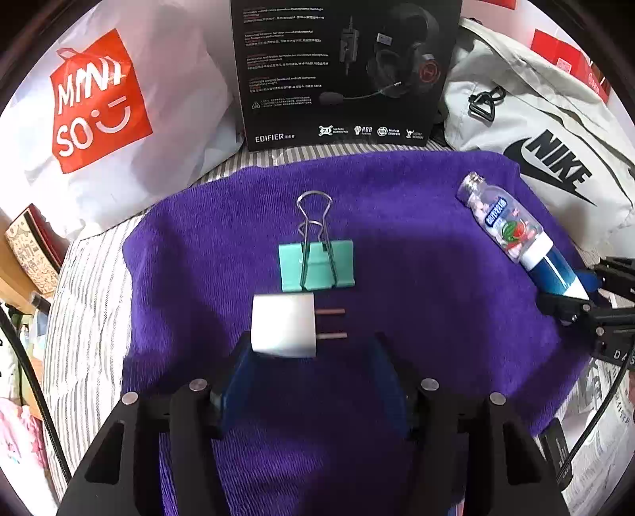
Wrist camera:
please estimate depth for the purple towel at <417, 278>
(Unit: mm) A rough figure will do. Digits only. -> 144
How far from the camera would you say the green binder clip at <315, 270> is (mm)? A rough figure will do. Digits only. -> 134
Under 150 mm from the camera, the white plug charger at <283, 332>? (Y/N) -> Y.
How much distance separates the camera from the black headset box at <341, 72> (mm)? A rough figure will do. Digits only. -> 161
